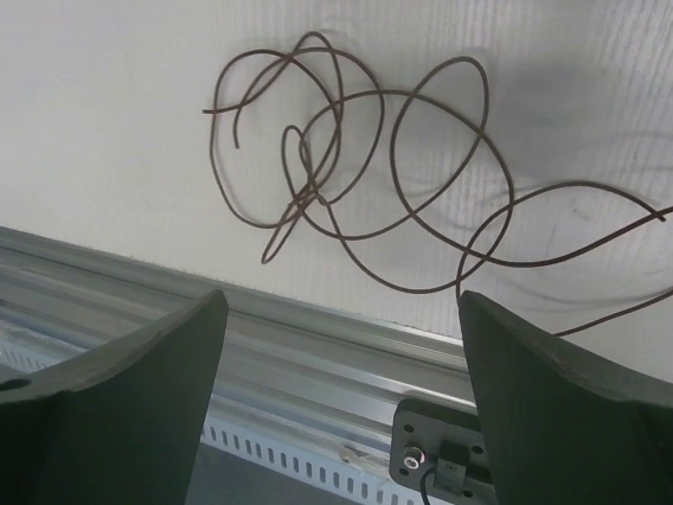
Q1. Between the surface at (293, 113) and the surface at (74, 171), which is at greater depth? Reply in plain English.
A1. Ranking the surface at (293, 113) and the surface at (74, 171) by depth, the farther comes out as the surface at (74, 171).

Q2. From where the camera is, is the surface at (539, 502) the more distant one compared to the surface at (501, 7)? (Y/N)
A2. N.

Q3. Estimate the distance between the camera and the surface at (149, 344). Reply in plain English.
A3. The camera sees the surface at (149, 344) at a depth of 97 mm.

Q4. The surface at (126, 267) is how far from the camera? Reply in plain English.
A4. The camera depth at the surface at (126, 267) is 328 mm.

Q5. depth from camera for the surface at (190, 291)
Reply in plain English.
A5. The range from the camera to the surface at (190, 291) is 313 mm.

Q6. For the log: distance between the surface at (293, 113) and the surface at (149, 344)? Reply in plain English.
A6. The direct distance between the surface at (293, 113) and the surface at (149, 344) works out to 154 mm.

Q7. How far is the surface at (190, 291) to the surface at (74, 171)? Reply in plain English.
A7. distance from the surface at (190, 291) to the surface at (74, 171) is roughly 109 mm

